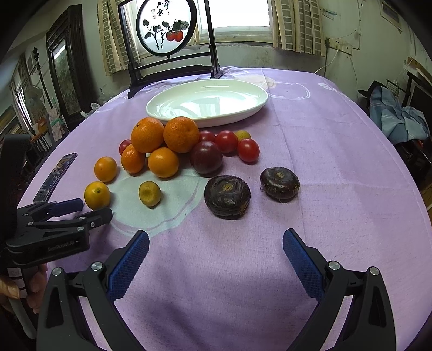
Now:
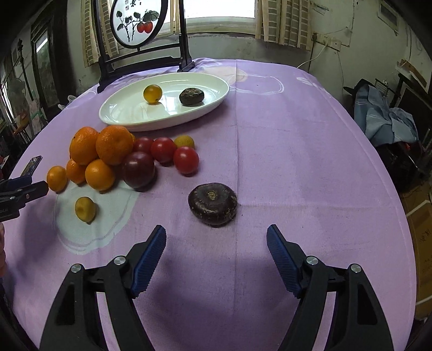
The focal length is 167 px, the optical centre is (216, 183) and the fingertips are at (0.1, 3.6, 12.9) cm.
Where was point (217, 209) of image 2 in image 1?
[287, 184]
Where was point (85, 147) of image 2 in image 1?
[152, 135]
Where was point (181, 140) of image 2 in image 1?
[240, 134]
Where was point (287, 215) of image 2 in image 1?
[335, 191]
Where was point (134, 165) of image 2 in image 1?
[206, 152]
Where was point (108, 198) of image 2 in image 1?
[172, 184]
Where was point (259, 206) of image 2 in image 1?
[314, 185]
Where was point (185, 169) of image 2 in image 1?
[249, 158]
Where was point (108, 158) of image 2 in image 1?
[179, 144]
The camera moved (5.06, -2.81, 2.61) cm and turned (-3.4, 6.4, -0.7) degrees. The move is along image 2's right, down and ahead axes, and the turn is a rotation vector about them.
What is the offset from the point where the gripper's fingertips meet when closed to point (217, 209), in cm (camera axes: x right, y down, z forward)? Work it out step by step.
In image 1: (287, 184)
Lens distortion: too large to triangulate
Depth ≈ 13.2 cm
Right of the camera = (x - centre x) * depth / focal length = (217 - 216) * 13.2 / 167 = 0.1 cm
Down from the camera = (y - centre y) * depth / focal length = (209 - 183) * 13.2 / 167 = 2.1 cm
From the fingertips = (right, down, depth) - fingertips = (0.1, 2.1, 13.2) - (0.1, 3.6, 12.9) = (0.0, -1.5, 0.3) cm
Between the fingers? maybe
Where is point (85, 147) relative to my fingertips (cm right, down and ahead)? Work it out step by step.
In image 1: (152, 135)
Lens distortion: too large to triangulate
Depth ≈ 13.6 cm
Right of the camera ≈ -14.2 cm
Down from the camera ≈ -4.0 cm
From the fingertips = (right, down, depth) - fingertips = (-14.2, -4.0, 13.6) - (0.1, 3.6, 12.9) = (-14.3, -7.6, 0.7) cm
Between the fingers? no
